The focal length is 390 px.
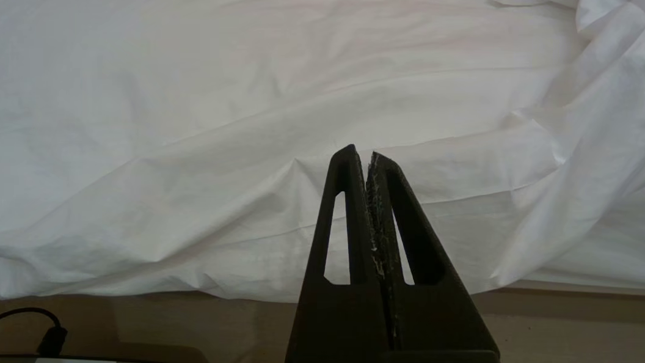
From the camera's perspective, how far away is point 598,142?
0.237 m

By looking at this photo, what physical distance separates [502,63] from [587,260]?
255mm

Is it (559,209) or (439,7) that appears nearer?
(559,209)

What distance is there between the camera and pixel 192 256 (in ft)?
1.029

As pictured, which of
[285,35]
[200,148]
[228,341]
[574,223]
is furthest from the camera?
[228,341]

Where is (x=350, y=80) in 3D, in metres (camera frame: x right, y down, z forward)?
(0.022, -0.079, 0.309)

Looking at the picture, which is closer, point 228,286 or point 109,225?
point 109,225

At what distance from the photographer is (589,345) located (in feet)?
2.475

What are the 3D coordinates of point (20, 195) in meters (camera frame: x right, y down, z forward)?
(-0.233, 0.011, 0.311)

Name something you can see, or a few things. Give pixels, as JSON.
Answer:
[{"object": "black cable", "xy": [52, 341]}]

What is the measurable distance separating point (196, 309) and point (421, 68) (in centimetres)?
70.2

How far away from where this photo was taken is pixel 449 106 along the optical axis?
286mm

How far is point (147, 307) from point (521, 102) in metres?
0.802

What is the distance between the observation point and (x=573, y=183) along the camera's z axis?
0.245 metres

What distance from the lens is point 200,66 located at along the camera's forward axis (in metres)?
0.329

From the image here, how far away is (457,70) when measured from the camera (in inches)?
11.58

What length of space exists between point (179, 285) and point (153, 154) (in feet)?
0.379

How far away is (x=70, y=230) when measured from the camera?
269 mm
